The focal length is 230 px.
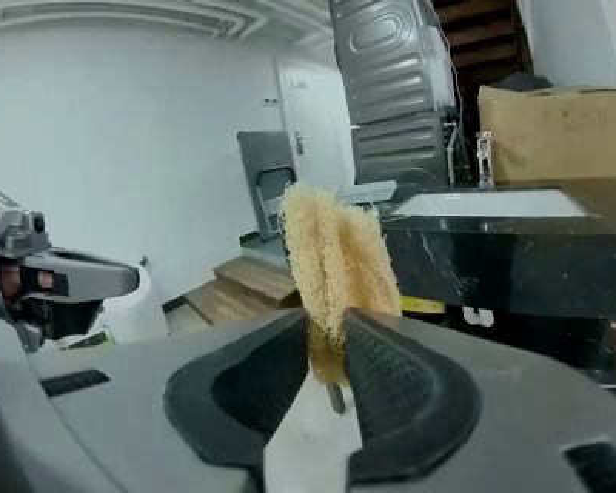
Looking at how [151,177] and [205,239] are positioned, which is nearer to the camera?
[151,177]

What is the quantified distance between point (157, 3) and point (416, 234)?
7.983 feet

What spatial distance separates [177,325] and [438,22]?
2.813 m

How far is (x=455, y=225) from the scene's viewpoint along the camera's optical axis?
0.373 metres

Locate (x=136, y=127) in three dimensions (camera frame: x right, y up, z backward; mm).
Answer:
(-1414, 883, -1497)

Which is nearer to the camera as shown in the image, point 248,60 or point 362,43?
point 362,43

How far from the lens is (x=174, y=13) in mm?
1271

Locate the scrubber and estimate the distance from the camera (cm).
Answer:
[333, 248], 10.9 cm

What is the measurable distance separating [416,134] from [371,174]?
0.332 metres

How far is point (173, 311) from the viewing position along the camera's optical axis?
6.361ft

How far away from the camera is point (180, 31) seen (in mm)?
1474

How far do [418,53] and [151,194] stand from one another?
2.091m

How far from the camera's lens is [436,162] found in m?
0.944

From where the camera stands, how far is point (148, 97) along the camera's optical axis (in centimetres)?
149.6

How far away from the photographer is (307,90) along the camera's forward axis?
2693 millimetres

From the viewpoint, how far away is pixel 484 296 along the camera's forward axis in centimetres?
35.3

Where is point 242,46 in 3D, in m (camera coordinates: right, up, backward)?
(-0.782, 2.145, -1.949)

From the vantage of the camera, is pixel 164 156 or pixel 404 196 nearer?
pixel 404 196
